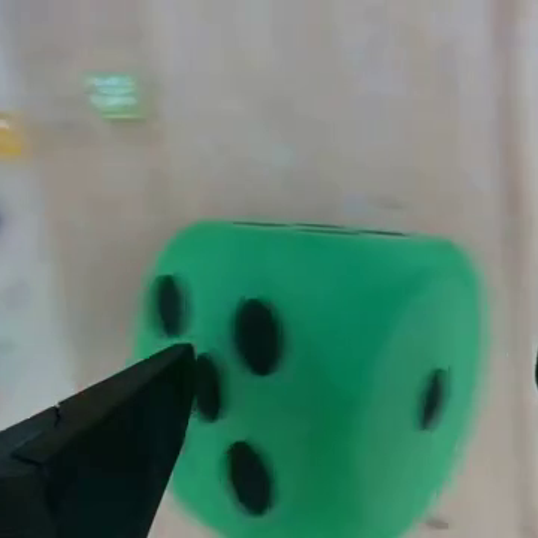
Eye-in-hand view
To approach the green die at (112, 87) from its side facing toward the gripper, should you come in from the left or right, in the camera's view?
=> right
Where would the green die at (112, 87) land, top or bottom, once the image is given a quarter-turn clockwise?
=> top
